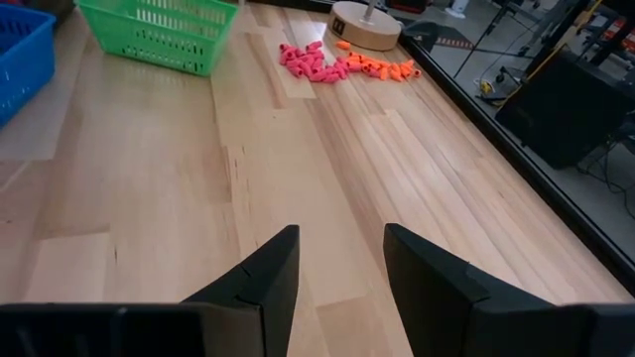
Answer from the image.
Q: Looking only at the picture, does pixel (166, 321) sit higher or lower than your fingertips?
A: Lower
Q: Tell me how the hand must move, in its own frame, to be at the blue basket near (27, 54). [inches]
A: Left by 10.3in, up by 2.4in, forward by 7.9in
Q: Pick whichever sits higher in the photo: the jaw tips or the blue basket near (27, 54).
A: The blue basket near (27, 54)
